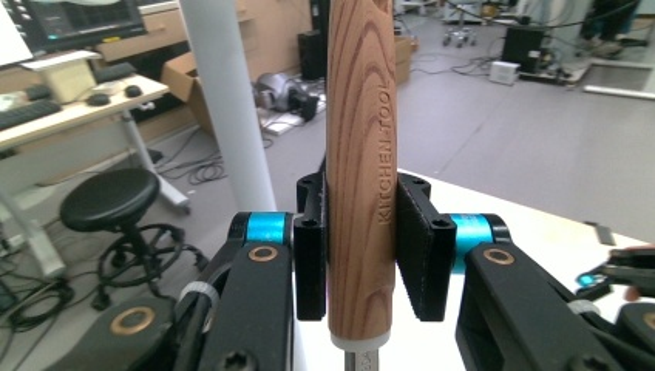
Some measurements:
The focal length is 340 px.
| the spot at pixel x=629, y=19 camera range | 328 centimeters |
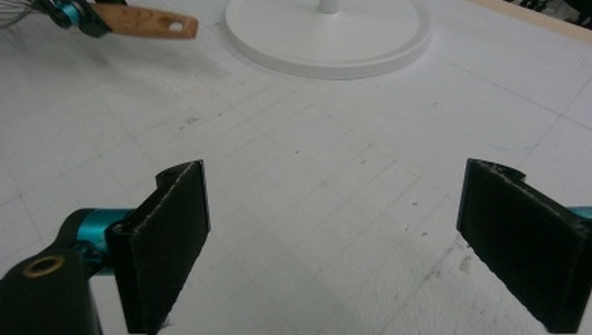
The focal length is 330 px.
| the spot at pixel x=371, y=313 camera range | 16 centimeters |
